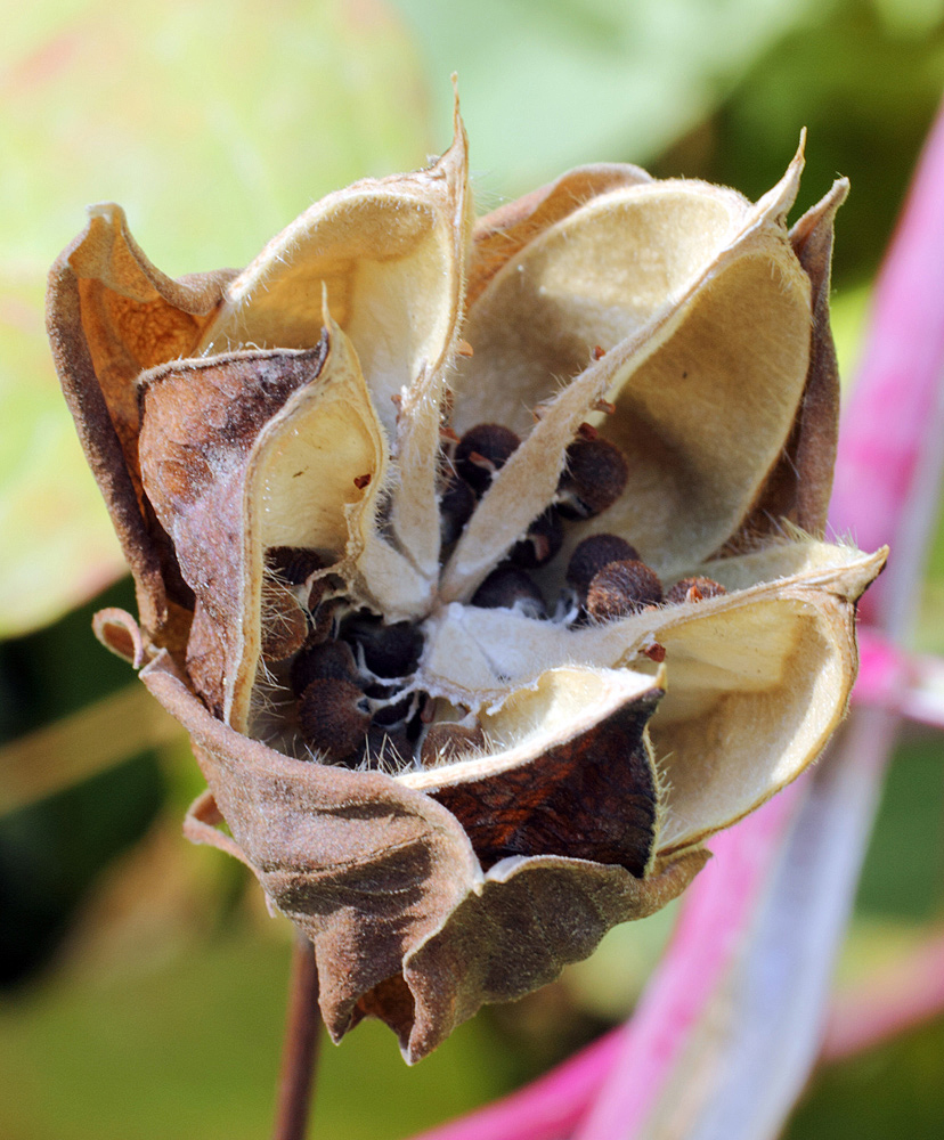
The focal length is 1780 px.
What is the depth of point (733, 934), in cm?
8.5
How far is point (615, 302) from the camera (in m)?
0.070
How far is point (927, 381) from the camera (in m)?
0.088
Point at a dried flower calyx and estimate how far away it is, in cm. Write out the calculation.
Position in the image: (473, 554)
Edge pixels: (432, 1047), (460, 123)
Size in the image = sqrt((460 - 432)**2 + (1047 - 123)**2) = 924 px
True size ~ 3.3 cm
Depth = focal length * true size / size in the image = 1780 * 3.3 / 924 = 6.4 cm
